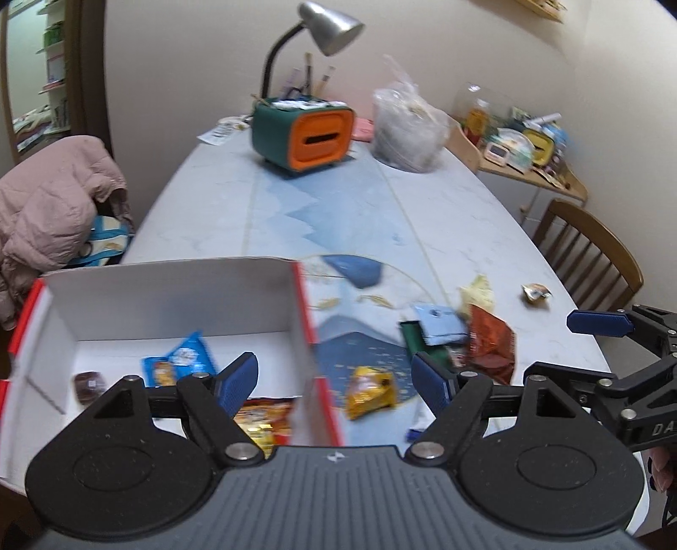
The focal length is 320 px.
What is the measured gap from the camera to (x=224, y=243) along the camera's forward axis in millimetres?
453

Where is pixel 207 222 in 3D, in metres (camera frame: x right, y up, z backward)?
(-0.208, 0.097, -0.483)

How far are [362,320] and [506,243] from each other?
0.396 m

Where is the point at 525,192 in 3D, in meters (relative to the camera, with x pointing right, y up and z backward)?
(0.646, 0.305, -0.905)

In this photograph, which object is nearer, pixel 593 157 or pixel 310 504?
pixel 310 504

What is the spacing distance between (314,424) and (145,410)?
0.195 metres

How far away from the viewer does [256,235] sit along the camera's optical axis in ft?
1.563

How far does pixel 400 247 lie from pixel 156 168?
1.041 m

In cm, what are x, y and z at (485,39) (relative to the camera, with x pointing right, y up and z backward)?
(54.7, 88.1, -79.8)

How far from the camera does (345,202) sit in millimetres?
585

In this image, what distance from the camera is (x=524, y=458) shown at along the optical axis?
5.1cm

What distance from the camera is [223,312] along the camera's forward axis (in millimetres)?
312

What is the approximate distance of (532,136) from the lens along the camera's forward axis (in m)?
0.930

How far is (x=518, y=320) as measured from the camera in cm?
43.0

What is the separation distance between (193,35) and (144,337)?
0.993 m

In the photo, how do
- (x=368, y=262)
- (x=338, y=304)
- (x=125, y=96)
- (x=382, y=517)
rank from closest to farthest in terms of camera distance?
(x=382, y=517), (x=338, y=304), (x=368, y=262), (x=125, y=96)

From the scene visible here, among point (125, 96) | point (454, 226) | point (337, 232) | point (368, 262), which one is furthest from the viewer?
point (125, 96)

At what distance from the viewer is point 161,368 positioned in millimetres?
263

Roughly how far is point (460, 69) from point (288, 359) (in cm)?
113.6

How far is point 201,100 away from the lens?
0.895 meters

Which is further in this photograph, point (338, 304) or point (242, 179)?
point (242, 179)

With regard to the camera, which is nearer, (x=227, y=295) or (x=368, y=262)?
(x=227, y=295)

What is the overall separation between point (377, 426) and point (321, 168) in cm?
56.6
